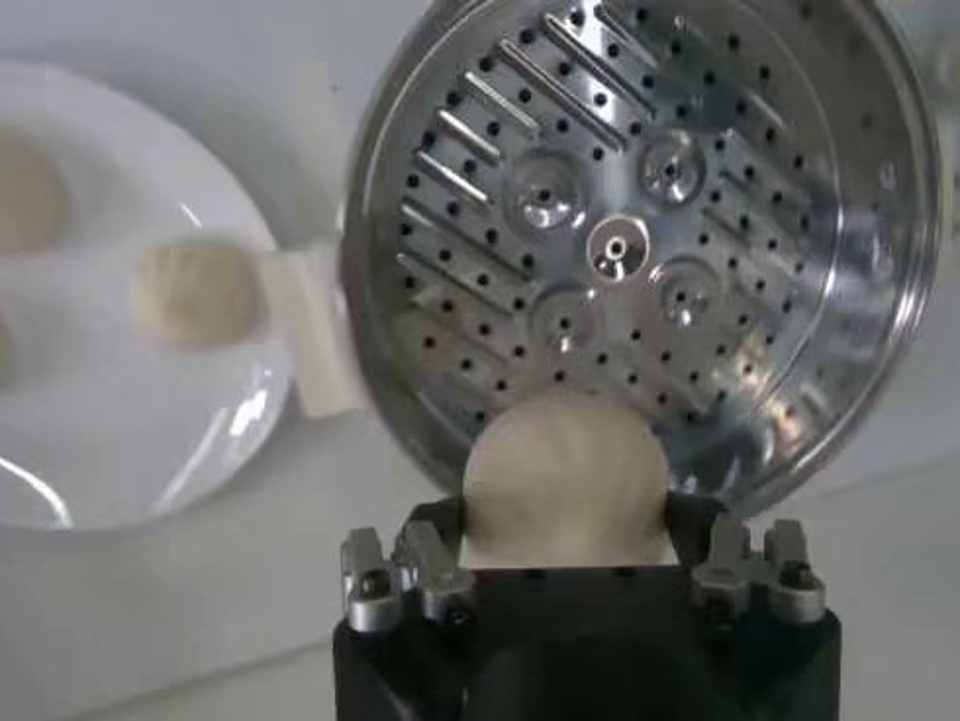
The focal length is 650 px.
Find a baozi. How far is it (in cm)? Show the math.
Location: (565, 477)
Opposite edges: (465, 479), (671, 479)
Span in the image = 671 - 465 = 206 px
Real span ≈ 7.4 cm
Distance = focal length * real span / span in the image = 650 * 7.4 / 206 = 23.3 cm
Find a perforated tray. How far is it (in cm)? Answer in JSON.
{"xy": [635, 236], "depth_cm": 36.6}
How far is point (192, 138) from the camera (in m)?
0.413
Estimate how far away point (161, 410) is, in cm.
48.1
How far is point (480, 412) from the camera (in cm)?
38.5
